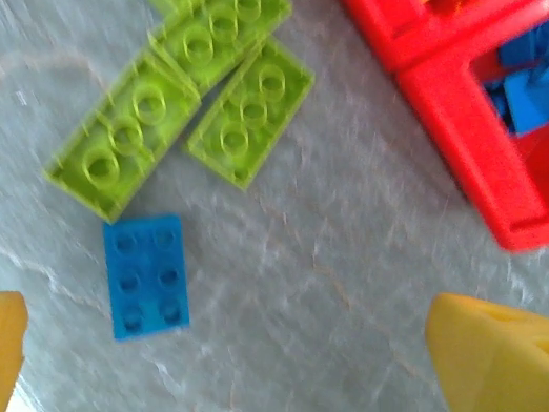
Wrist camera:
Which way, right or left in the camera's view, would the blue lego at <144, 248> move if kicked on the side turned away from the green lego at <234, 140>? right
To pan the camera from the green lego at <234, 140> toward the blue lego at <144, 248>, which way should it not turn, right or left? right
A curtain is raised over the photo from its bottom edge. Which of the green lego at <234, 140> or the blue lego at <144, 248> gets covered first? the blue lego
